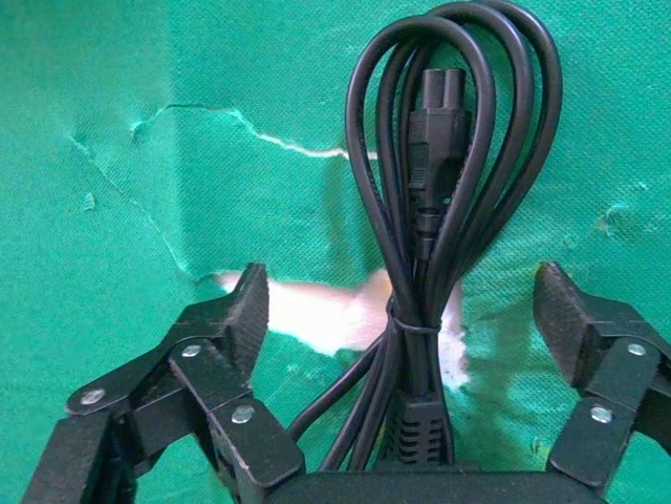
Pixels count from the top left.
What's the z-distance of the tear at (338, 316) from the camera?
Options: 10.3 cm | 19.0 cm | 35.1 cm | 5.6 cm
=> 19.0 cm
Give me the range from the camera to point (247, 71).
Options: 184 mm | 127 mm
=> 184 mm
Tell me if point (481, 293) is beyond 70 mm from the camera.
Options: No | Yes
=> Yes
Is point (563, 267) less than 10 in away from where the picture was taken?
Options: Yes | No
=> Yes
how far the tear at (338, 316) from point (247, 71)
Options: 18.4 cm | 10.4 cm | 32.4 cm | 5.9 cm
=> 10.4 cm
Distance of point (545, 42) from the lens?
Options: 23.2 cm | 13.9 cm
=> 13.9 cm
